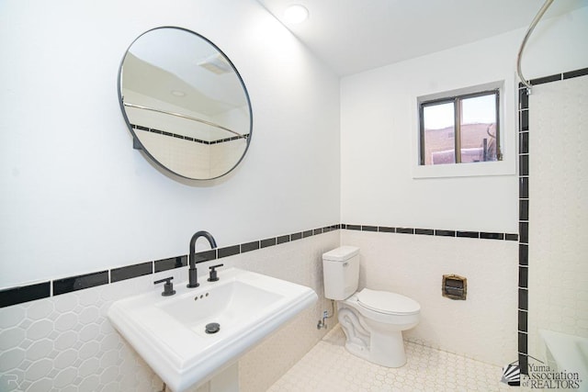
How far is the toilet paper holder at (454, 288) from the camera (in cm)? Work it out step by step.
Edges: (455, 274), (455, 300)
Physical size: about 20.1 cm
Apparent size = 300 - 274 = 26 px
Focal length: about 250 px
Distance from the camera = focal length * physical size / apparent size = 250 * 20.1 / 26 = 193.3 cm
